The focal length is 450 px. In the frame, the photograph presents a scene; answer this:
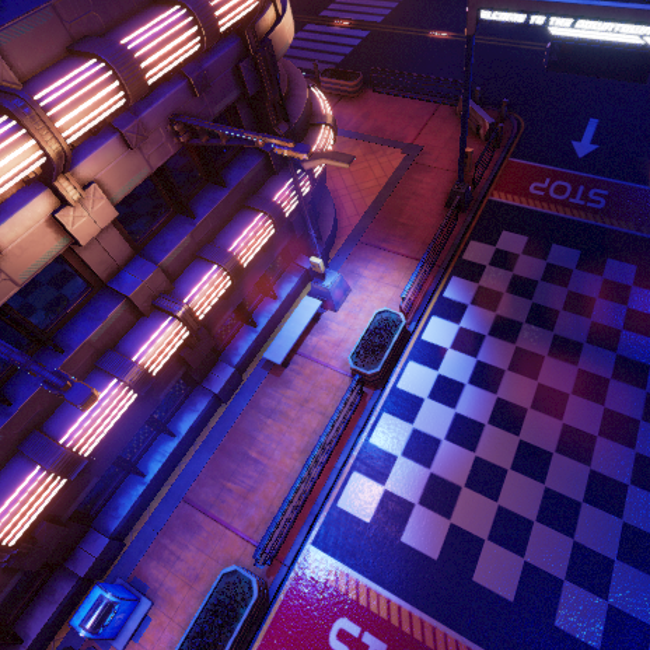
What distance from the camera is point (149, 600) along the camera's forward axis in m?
11.5

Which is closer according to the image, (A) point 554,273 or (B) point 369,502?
(B) point 369,502

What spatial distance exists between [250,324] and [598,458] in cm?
1057

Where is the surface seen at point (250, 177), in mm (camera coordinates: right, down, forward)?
(-1851, -3791, 11414)

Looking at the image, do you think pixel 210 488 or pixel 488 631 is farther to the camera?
pixel 210 488

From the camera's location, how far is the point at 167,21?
7.27 meters

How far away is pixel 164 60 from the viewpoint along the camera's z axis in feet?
24.3

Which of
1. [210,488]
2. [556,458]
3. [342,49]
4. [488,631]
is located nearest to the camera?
[488,631]

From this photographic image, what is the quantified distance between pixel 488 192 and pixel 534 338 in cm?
682

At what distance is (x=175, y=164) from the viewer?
33.8 feet

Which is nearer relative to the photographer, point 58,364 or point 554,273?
point 58,364

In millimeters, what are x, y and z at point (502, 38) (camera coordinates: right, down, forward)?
(9998, -16170, 23291)

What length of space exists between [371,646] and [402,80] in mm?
23651

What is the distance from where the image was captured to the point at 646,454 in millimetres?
10997

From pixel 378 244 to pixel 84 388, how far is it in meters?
12.3

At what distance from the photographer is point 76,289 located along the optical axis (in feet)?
31.1

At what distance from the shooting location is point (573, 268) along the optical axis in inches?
567

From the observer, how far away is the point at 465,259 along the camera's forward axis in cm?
1545

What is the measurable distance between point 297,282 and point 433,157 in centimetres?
861

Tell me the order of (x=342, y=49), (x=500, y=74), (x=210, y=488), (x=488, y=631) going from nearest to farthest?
1. (x=488, y=631)
2. (x=210, y=488)
3. (x=500, y=74)
4. (x=342, y=49)

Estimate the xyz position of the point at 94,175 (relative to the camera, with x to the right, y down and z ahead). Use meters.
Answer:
(-3.95, -2.63, 8.09)

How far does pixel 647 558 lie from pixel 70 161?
45.8 ft

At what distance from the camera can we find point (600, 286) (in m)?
13.8
